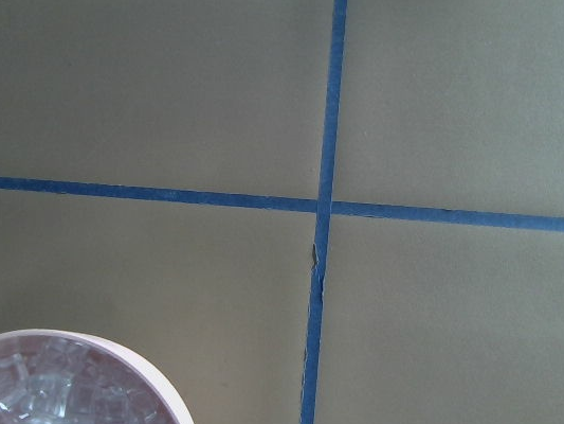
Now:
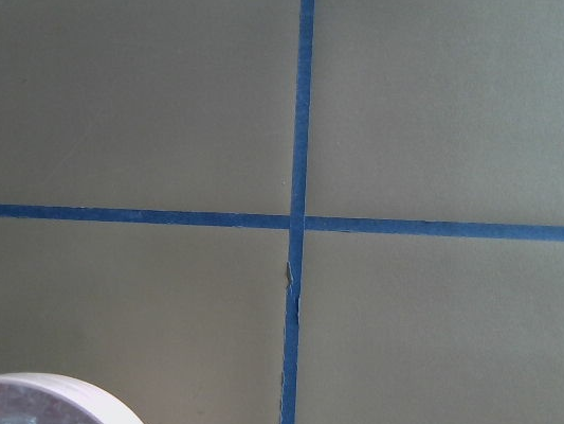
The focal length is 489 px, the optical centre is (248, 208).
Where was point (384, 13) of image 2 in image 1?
[412, 15]
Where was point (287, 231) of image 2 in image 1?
[314, 214]
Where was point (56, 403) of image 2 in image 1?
[92, 365]
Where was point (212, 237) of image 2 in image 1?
[242, 218]
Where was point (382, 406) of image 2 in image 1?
[400, 384]
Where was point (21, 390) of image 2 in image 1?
[61, 349]
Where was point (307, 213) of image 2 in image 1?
[334, 198]
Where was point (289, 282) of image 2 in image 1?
[314, 263]
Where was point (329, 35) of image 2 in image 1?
[360, 33]
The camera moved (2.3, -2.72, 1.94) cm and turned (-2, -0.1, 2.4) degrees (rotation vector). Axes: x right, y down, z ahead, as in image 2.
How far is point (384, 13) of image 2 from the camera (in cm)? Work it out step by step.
In image 1: (412, 15)
Lens distortion: small
With the camera's turn undone = (412, 15) rotated by (2, 0.1, -2.4) degrees = (407, -12)
Disparity in y = -12 − 13 = -25 px
Pixels from centre = -12 − 208 = -220 px
Depth = (focal length × move down − pixels from centre × move ahead) ÷ disparity = (489 × (-2.72) − (-220) × 1.94) ÷ (-25) = (-1330.08 − (-426.8)) ÷ (-25) = -903.28 ÷ (-25) = 36.1 cm
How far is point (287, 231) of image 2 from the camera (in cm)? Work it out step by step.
In image 1: (314, 214)
Lens distortion: small
With the camera's turn undone = (314, 214) rotated by (2, 0.1, -2.4) degrees = (315, 194)
Disparity in y = 194 − 231 = -37 px
Pixels from centre = 194 − 208 = -14 px
Depth = (focal length × move down − pixels from centre × move ahead) ÷ disparity = (489 × (-2.72) − (-14) × 1.94) ÷ (-37) = (-1330.08 − (-27.16)) ÷ (-37) = -1302.92 ÷ (-37) = 35.2 cm
